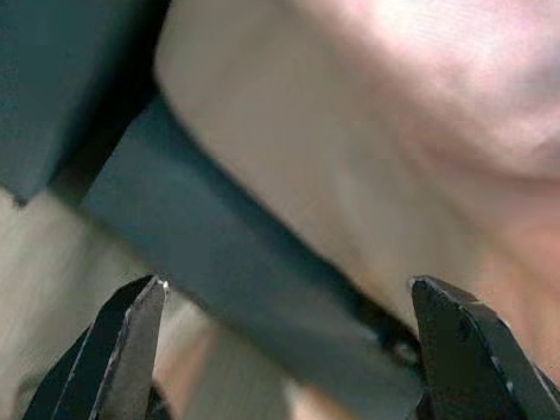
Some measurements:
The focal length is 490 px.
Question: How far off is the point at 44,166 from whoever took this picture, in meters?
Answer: approx. 0.484 meters

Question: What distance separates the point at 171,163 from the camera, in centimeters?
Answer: approx. 40.4 centimeters

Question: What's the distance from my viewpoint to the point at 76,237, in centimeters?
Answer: approx. 56.7 centimeters

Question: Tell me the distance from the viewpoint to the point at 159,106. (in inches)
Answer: approx. 15.8 inches

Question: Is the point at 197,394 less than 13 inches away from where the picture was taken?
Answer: no

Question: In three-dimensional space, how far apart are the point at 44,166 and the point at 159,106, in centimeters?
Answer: approx. 16.9 centimeters

